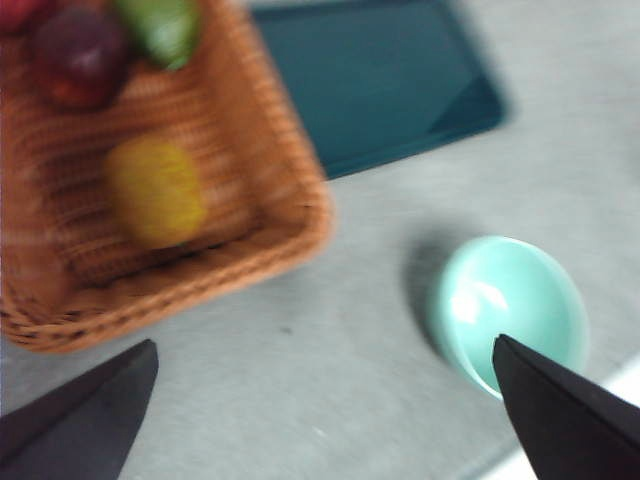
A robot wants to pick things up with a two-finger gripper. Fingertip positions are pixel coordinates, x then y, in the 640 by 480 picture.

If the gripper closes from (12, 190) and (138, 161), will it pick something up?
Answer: No

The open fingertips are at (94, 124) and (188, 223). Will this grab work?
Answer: No

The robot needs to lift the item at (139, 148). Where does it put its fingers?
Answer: [[95, 214], [210, 186]]

